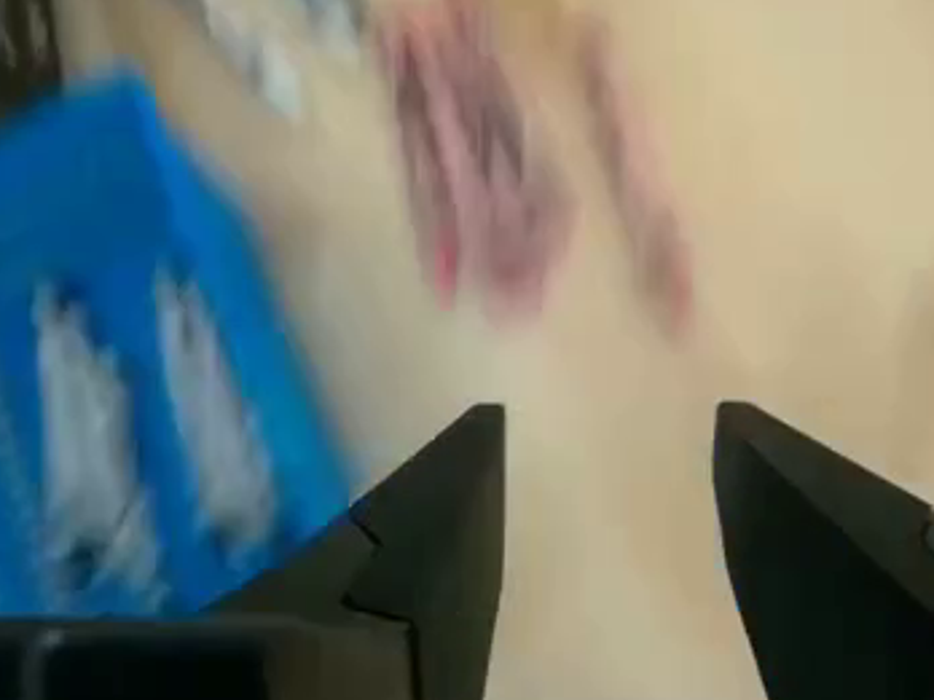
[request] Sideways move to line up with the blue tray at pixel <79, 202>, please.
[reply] Close to 14.4 centimeters left.
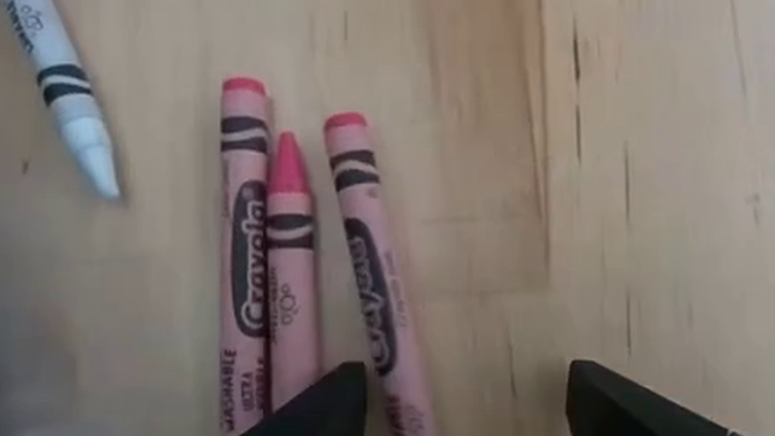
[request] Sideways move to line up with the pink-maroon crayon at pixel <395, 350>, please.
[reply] Close to 1.4 centimeters left.
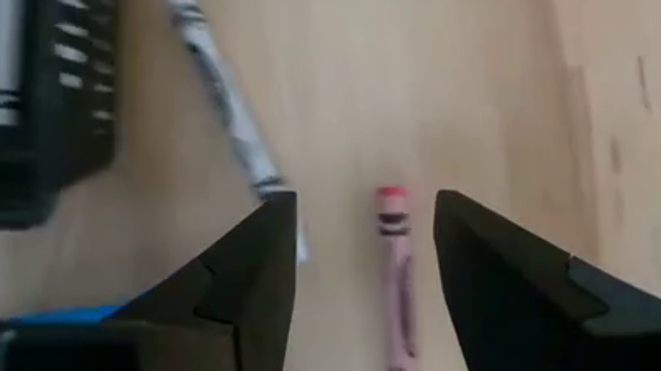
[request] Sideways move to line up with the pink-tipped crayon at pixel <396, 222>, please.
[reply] Close to 1.2 centimeters right.
